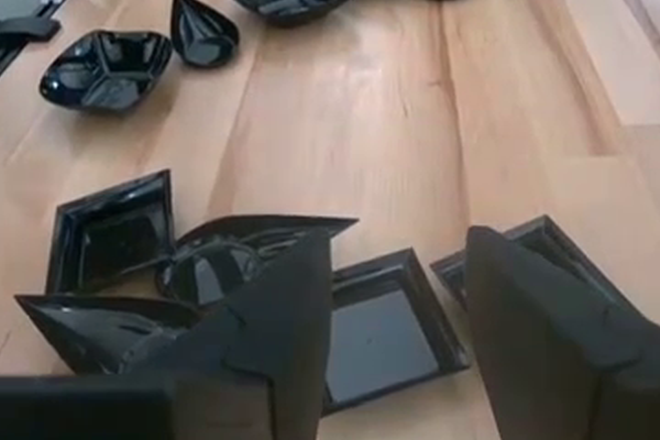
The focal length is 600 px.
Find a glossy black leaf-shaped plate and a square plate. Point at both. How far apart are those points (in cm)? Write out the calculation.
Glossy black leaf-shaped plate: at (105, 72), depth ~ 40.2 cm
Square plate: at (395, 340), depth ~ 24.9 cm
Offset in the image plane ~ 22.7 cm
Depth offset = 40.2 - 24.9 = 15.3 cm
Total distance = sqrt(offset in the image plane**2 + depth offset**2) = sqrt(22.7**2 + 15.3**2) = 27.4 cm
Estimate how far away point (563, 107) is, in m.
0.361
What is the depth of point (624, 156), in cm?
32.5
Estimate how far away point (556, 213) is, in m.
0.299
